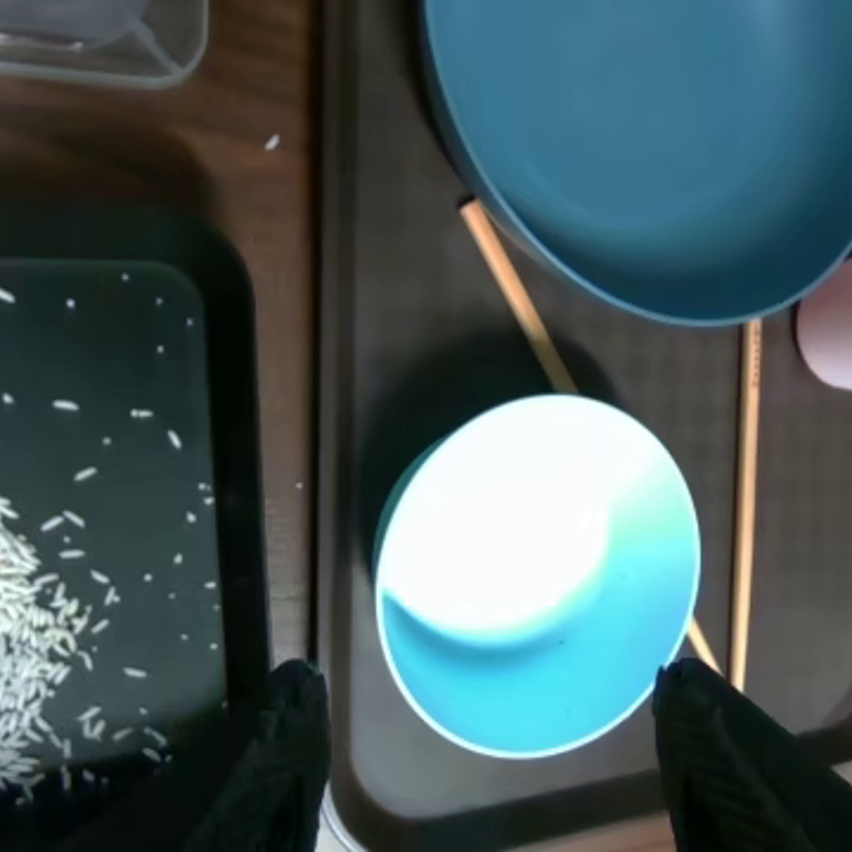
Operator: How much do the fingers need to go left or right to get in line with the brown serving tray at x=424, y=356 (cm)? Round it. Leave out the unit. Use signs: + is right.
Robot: -2
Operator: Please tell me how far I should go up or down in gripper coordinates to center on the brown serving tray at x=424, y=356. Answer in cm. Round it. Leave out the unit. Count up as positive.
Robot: -3
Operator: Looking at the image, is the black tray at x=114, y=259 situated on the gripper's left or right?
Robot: left
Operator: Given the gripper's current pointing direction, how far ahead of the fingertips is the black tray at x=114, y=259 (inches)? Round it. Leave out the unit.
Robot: 7
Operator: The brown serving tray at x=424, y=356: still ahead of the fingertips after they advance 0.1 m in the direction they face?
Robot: yes
